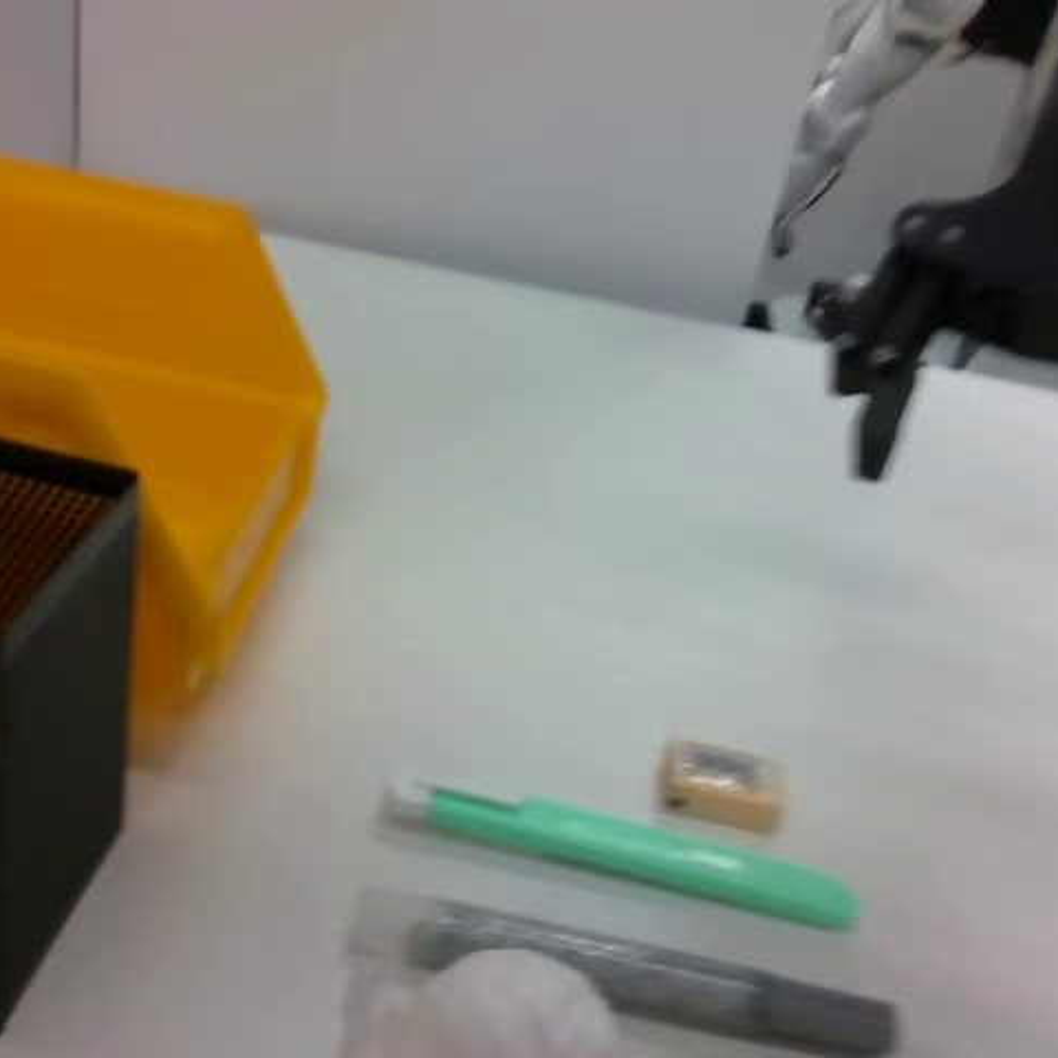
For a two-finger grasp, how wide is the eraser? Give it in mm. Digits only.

23

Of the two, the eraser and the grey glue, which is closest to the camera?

grey glue

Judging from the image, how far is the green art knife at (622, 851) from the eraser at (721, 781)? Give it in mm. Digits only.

44

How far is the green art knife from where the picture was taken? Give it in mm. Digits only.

363

